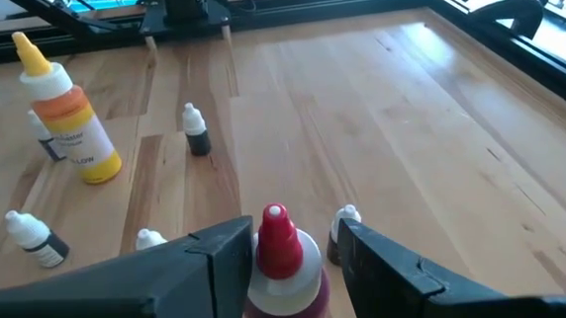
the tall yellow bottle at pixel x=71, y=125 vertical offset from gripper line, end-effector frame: 0.9 cm up
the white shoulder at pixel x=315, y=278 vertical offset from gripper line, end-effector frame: 1.1 cm down
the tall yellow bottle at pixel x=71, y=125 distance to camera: 23.1 cm
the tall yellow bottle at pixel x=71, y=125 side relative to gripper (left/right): Left
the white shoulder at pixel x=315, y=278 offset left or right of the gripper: 0.4 cm to the right
